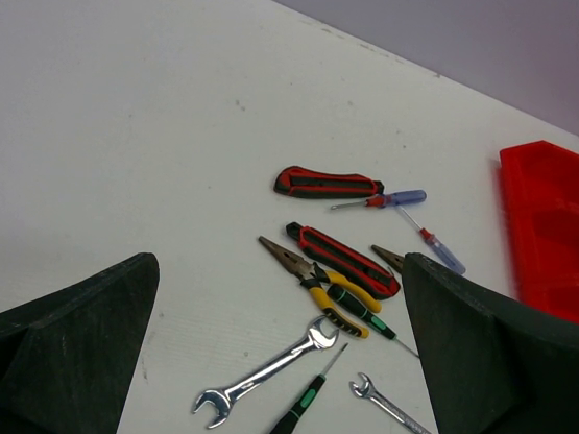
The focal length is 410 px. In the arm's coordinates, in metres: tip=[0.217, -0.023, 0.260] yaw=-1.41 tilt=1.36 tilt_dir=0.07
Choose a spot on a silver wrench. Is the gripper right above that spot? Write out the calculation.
Silver wrench: pixel (267, 374)
Where the gripper would land: (177, 356)
Offset right in the picture ≈ 0.089 m
Offset up in the picture ≈ -0.012 m
Picture right, in the arm's axes = (cos(yaw), sin(yaw)) = (cos(-1.41), sin(-1.41)) = (0.160, -0.987)
Picture up, in the arm's axes = (-sin(yaw), cos(yaw)) = (0.987, 0.160)
Move = offset right × picture right + offset up × picture up = 0.089 × (0.160, -0.987) + (-0.012) × (0.987, 0.160) = (0.002, -0.090) m
Target = tip + move = (0.217, -0.023) + (0.002, -0.090) = (0.219, -0.113) m
Distance to move = √(0.002² + (-0.090)²) = 0.090 m
Lined up (within 0.02 m)? 0.090 ≥ 0.02, so no
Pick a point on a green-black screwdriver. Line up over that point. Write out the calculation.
Green-black screwdriver: pixel (293, 414)
Where the gripper would land: (177, 356)
Offset right in the picture ≈ 0.115 m
Offset up in the picture ≈ -0.049 m
Picture right, in the arm's axes = (cos(yaw), sin(yaw)) = (cos(-1.41), sin(-1.41)) = (0.160, -0.987)
Picture up, in the arm's axes = (-sin(yaw), cos(yaw)) = (0.987, 0.160)
Move = offset right × picture right + offset up × picture up = 0.115 × (0.160, -0.987) + (-0.049) × (0.987, 0.160) = (-0.030, -0.121) m
Target = tip + move = (0.217, -0.023) + (-0.030, -0.121) = (0.187, -0.144) m
Distance to move = √((-0.030)² + (-0.121)²) = 0.125 m
Lined up already (within 0.02 m)? 0.125 ≥ 0.02, so no
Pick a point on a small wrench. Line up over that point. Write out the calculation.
Small wrench: pixel (396, 414)
Where the gripper would land: (177, 356)
Offset right in the picture ≈ 0.239 m
Offset up in the picture ≈ -0.050 m
Picture right, in the arm's axes = (cos(yaw), sin(yaw)) = (cos(-1.41), sin(-1.41)) = (0.160, -0.987)
Picture up, in the arm's axes = (-sin(yaw), cos(yaw)) = (0.987, 0.160)
Move = offset right × picture right + offset up × picture up = 0.239 × (0.160, -0.987) + (-0.050) × (0.987, 0.160) = (-0.011, -0.244) m
Target = tip + move = (0.217, -0.023) + (-0.011, -0.244) = (0.206, -0.267) m
Distance to move = √((-0.011)² + (-0.244)²) = 0.244 m
Lined up already (within 0.02 m)? 0.244 ≥ 0.02, so no
